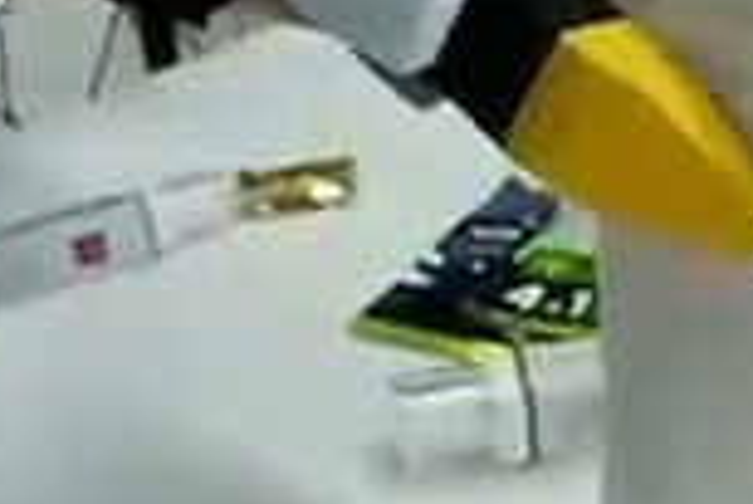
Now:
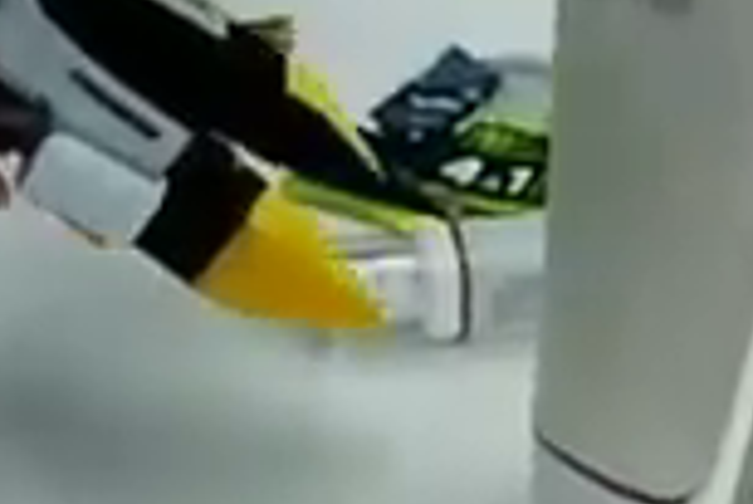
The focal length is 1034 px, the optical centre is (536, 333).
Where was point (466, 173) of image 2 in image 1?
[529, 299]
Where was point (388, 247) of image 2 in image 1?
[458, 377]
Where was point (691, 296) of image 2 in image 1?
[733, 409]
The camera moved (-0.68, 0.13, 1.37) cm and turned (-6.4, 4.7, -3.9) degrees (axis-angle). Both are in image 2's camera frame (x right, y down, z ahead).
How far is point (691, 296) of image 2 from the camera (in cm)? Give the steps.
Match in image 1: (733, 409)
Lens distortion: small
With the camera's turn undone = (733, 409) rotated by (6.4, -4.7, 3.9) degrees = (644, 303)
Disparity in x = 644 - 691 = -47 px
Pixels from centre = 644 - 536 = 108 px
Depth = (focal length × move right - pixels from centre × move ahead) / disparity = (1034 × (-0.68) - 108 × 1.37) / (-47) = (-703.12 - 147.96) / (-47) = -851.08 / (-47) = 18.1 cm
